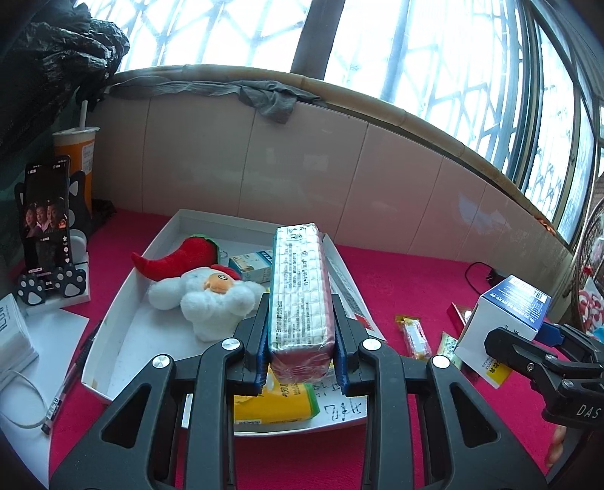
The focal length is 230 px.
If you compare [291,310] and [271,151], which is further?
[271,151]

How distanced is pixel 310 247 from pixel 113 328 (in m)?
0.19

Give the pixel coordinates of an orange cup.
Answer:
(77, 150)

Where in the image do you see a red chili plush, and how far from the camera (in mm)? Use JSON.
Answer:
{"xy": [173, 261], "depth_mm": 235}

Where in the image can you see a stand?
(68, 281)

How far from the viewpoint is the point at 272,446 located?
0.427 ft

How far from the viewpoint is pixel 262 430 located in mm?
136

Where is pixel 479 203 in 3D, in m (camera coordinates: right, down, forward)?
(0.494, -0.121, 0.490)

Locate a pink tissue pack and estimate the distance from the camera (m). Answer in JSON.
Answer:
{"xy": [300, 290], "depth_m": 0.098}

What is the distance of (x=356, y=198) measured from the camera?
439mm

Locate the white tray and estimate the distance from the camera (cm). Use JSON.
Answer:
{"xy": [113, 313], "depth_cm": 15.4}

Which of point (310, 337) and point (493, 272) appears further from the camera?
point (493, 272)

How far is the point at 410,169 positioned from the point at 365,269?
0.749 ft

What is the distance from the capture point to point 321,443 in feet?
0.46

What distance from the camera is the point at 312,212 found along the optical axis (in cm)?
44.0

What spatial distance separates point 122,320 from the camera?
16.8 centimetres

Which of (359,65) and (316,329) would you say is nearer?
(316,329)

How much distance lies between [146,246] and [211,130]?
0.22 m

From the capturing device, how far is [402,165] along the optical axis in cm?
41.7

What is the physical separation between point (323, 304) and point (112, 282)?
0.903ft

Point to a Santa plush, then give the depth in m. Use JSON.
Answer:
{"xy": [203, 298], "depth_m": 0.173}

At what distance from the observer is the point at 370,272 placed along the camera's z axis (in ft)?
1.34

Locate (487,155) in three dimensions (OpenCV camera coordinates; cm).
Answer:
(79.2, -38.6, 67.8)
